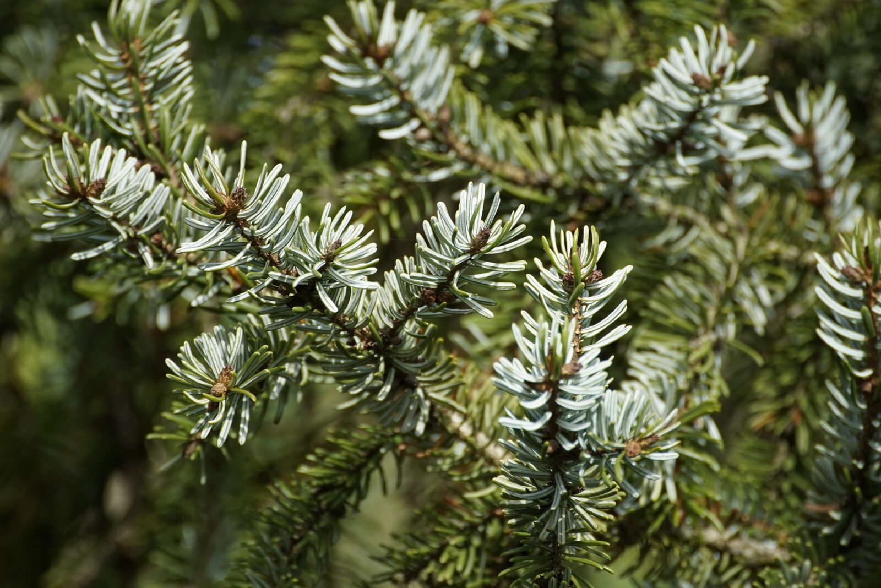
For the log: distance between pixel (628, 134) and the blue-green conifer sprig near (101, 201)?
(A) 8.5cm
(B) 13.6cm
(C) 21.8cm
C

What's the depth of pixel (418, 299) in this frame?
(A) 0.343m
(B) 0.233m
A

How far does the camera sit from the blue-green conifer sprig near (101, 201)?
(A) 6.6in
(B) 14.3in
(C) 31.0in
B

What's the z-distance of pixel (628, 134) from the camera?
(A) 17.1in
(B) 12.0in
A

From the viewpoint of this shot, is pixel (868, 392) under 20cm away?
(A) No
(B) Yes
A

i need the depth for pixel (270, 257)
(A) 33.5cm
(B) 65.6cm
A

